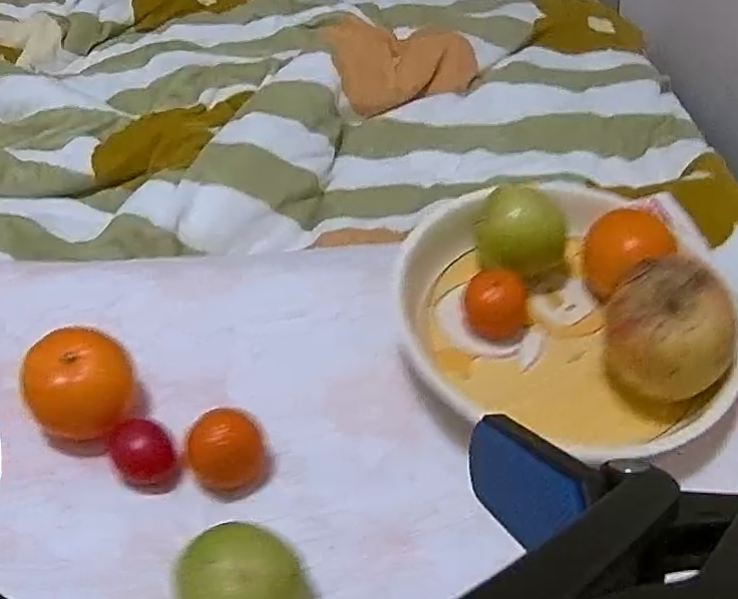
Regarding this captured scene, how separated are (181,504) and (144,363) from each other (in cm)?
9.2

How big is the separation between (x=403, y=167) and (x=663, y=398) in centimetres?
55.8

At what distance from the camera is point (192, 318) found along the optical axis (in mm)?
413

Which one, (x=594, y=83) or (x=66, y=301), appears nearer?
(x=66, y=301)

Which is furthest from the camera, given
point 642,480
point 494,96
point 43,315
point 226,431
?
point 494,96

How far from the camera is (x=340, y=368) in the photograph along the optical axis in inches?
15.47

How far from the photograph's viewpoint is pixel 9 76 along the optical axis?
89.8 centimetres

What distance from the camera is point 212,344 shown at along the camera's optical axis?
40.0cm

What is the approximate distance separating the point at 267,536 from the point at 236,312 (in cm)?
16.8

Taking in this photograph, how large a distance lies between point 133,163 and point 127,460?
0.560 m

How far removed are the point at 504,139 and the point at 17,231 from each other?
22.58 inches

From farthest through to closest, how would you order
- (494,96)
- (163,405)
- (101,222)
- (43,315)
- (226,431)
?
(494,96)
(101,222)
(43,315)
(163,405)
(226,431)

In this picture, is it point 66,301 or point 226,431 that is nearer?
point 226,431

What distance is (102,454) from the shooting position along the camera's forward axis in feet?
1.130

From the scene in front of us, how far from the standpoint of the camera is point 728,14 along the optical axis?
101.4 cm

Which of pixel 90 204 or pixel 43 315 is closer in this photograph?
pixel 43 315

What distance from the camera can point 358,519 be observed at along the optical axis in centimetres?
33.0

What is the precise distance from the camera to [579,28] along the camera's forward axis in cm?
109.8

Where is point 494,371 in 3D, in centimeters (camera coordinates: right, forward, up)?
(6.6, 38.9, -3.7)

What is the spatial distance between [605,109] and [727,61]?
32.2cm

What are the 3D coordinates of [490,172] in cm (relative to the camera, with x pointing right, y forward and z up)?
(14.1, 83.9, 14.1)

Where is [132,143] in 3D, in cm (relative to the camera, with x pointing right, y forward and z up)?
(-27.1, 82.6, 18.1)

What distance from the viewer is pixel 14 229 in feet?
2.387
